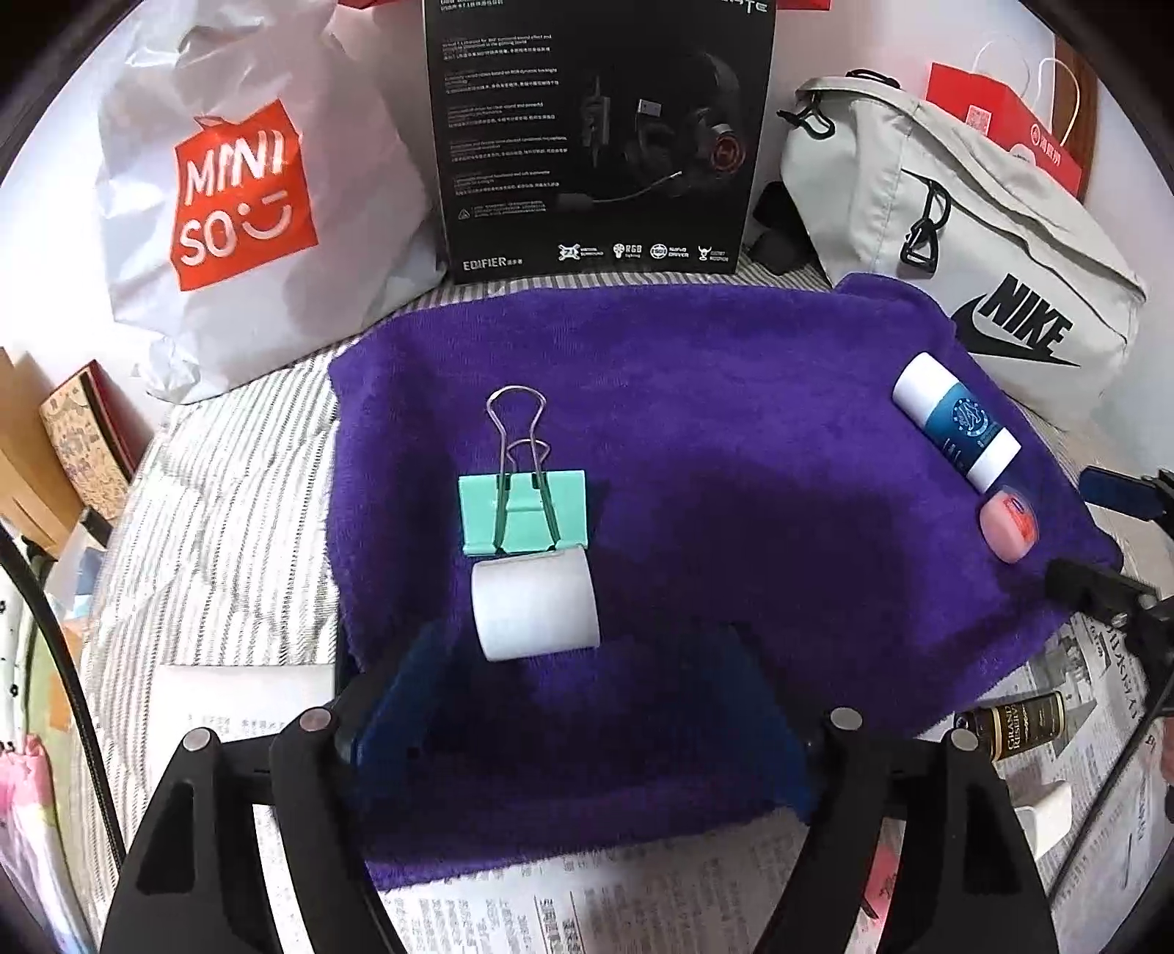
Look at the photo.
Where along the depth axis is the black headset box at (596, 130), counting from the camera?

7.8 inches.

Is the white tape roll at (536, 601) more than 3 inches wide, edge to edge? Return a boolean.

False

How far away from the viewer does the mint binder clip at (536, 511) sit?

5.7 inches.

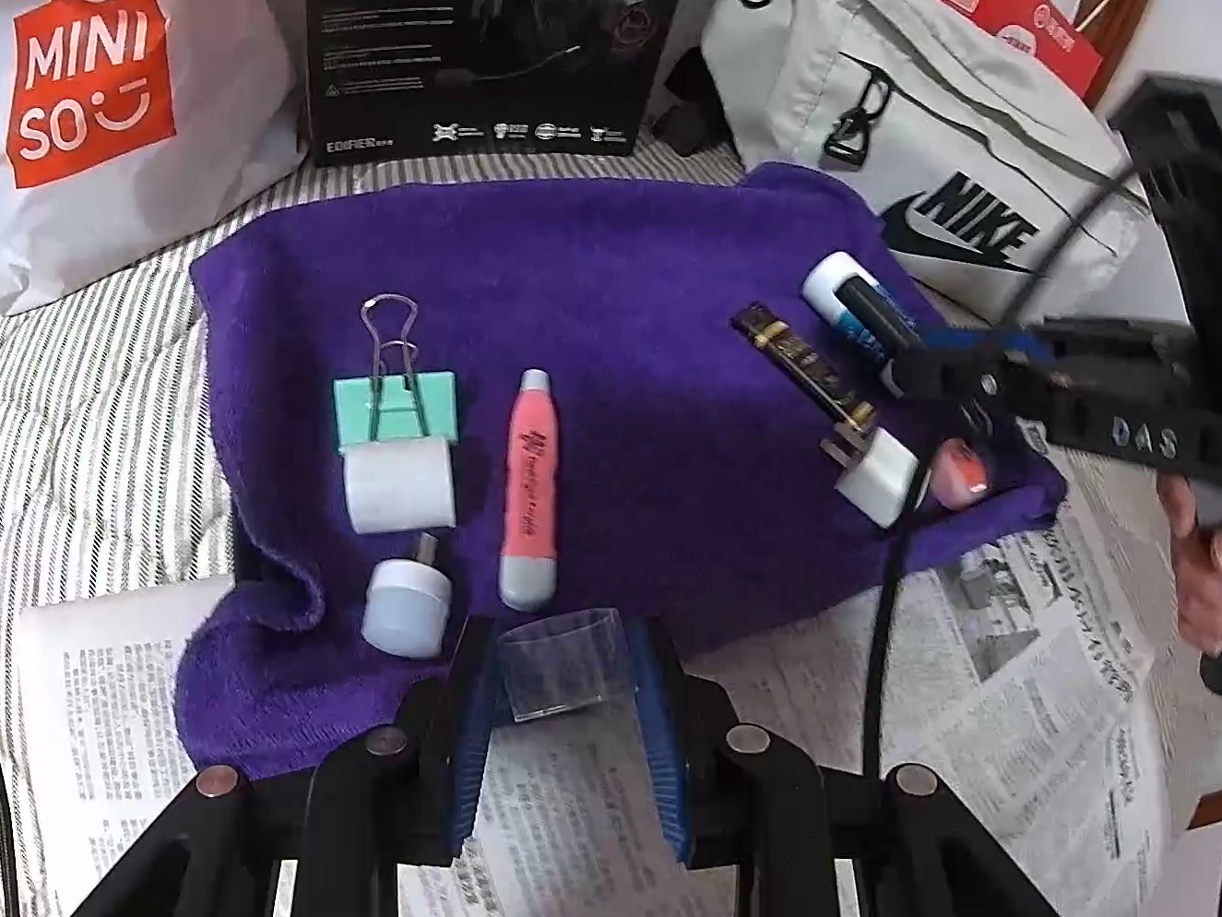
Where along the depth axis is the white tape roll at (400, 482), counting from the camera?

6.3 inches.

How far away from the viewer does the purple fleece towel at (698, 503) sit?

8.0 inches.

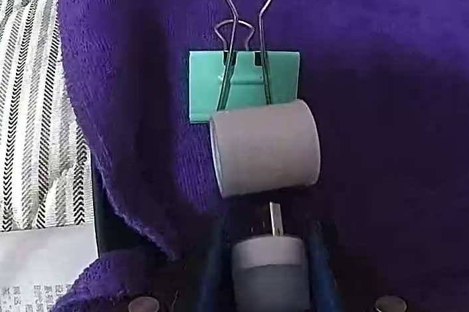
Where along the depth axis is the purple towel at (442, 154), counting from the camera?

6.4 inches.

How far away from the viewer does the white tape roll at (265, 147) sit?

4.8 inches.

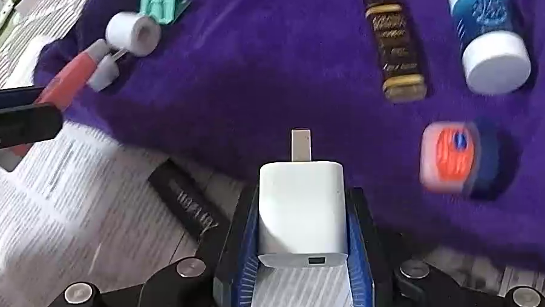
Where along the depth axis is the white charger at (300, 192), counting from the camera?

4.1 inches.

